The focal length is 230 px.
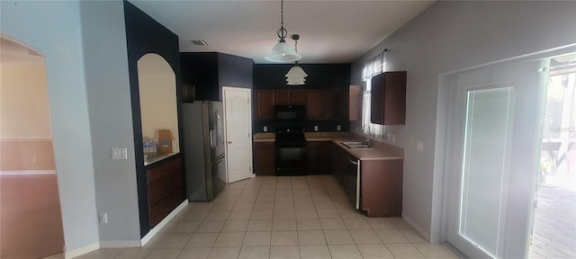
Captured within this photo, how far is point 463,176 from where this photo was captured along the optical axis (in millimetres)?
2406

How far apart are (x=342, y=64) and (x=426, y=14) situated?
3.22m

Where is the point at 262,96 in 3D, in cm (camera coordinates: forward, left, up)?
(562, 64, 82)

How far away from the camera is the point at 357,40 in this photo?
154 inches

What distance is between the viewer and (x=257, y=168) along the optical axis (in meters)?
5.50

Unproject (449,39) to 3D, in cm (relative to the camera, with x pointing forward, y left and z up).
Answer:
(233, -167, 93)

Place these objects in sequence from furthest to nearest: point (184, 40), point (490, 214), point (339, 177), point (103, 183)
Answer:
1. point (339, 177)
2. point (184, 40)
3. point (103, 183)
4. point (490, 214)

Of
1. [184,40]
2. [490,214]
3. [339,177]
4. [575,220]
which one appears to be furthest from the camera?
[339,177]

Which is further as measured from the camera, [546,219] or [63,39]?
[63,39]

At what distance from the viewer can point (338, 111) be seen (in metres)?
5.79

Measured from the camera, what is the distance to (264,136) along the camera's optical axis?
5.83 metres

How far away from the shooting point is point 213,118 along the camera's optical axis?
409 cm

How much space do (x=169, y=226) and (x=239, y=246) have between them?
119cm

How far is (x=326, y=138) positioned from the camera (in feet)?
19.1

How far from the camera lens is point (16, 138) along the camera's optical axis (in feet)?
18.5

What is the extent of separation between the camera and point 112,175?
101 inches

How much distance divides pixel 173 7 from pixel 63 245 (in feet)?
9.88

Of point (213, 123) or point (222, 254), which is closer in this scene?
point (222, 254)

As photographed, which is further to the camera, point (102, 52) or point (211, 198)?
point (211, 198)

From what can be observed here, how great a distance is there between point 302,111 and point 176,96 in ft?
9.68

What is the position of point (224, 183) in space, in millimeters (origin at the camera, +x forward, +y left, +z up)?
(4688, 1315, -1129)

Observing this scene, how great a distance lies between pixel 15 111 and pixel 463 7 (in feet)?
29.8

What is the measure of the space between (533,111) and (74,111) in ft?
13.8
